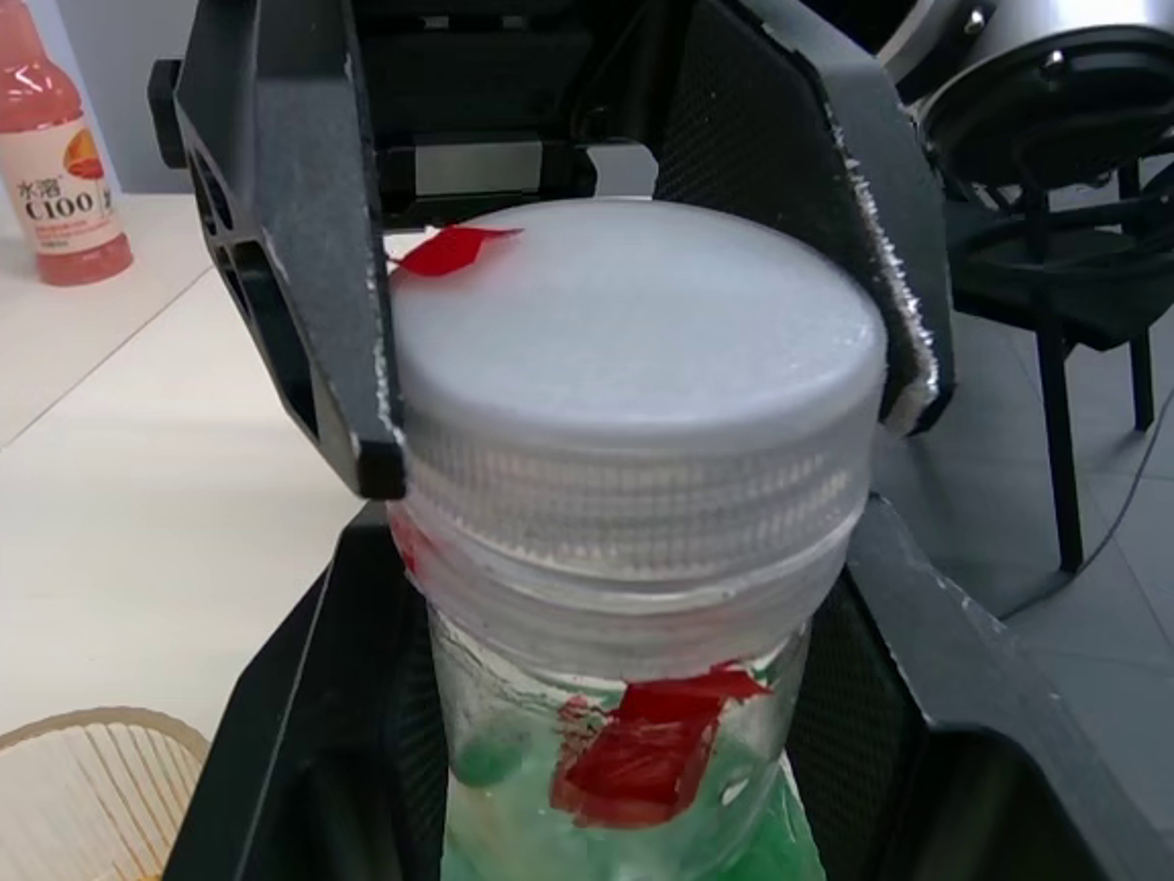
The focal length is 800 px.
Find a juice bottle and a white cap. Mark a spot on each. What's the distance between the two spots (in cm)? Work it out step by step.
Juice bottle: pixel (25, 98), depth ~ 49.2 cm
White cap: pixel (641, 386), depth ~ 5.2 cm
Difference in the image plane ~ 37.0 cm
Depth difference = 49.2 - 5.2 = 44.0 cm
Straight-line distance = sqrt(difference in the image plane**2 + depth difference**2) = sqrt(37.0**2 + 44.0**2) = 57.5 cm
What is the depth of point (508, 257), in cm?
6.5
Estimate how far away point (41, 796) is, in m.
0.157
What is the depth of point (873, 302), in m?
0.062
